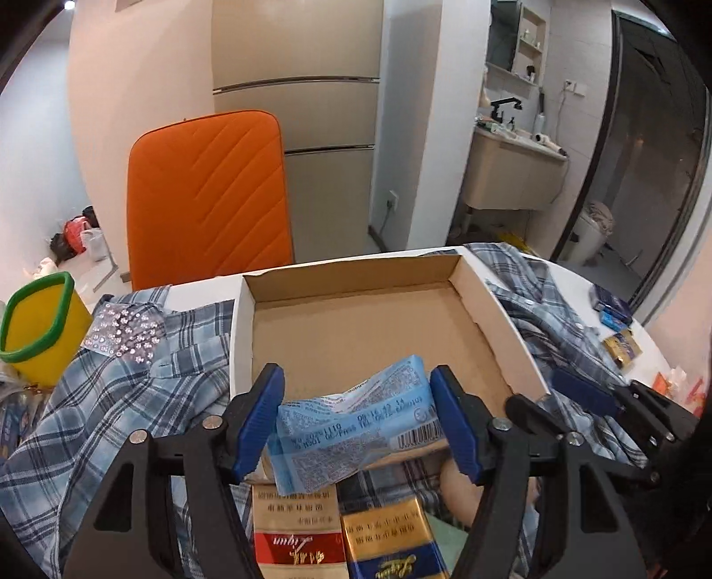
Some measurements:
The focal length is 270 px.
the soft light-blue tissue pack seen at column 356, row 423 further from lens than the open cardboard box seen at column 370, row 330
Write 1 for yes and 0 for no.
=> 0
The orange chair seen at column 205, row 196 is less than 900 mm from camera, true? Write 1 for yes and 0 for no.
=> 1
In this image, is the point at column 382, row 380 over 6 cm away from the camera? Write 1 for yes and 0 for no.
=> 1
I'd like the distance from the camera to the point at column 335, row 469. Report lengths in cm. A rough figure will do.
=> It's about 9 cm away.
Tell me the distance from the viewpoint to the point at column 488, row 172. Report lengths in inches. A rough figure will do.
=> Close to 43 in.
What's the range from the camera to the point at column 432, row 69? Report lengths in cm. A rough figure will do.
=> Roughly 74 cm from the viewpoint.
